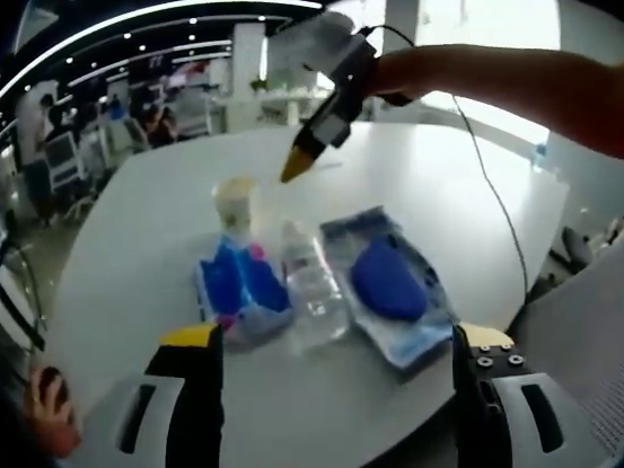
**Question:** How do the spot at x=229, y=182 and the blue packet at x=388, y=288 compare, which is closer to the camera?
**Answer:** The blue packet at x=388, y=288

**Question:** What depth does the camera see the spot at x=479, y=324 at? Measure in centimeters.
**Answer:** About 23.3cm

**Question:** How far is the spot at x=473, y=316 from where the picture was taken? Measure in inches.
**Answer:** About 9.6in

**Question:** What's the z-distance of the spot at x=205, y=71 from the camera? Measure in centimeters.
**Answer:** About 398.4cm

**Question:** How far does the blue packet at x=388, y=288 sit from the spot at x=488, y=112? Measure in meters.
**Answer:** About 2.474m

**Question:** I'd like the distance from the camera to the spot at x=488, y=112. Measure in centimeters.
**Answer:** About 164.7cm

